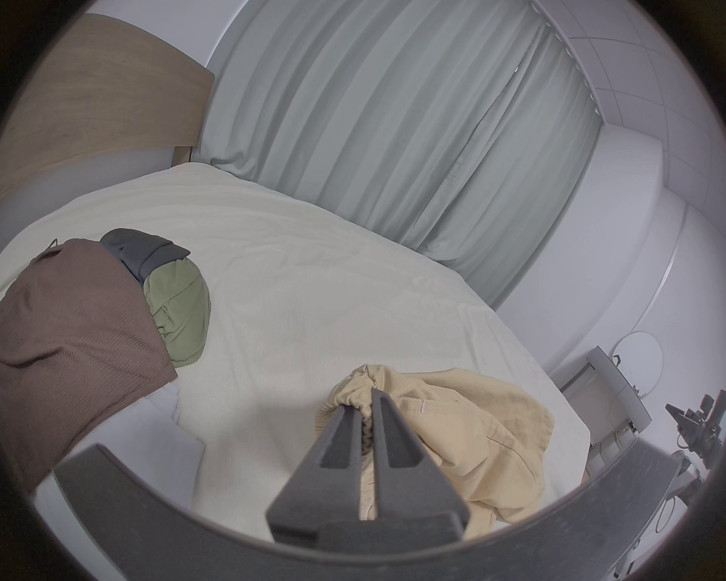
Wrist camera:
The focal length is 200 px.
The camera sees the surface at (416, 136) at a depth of 0.895 meters.
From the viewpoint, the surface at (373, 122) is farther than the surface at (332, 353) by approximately 0.546 meters.
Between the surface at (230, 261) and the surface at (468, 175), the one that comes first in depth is the surface at (230, 261).
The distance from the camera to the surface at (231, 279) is 0.294 meters.
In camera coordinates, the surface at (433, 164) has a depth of 1.026 meters.
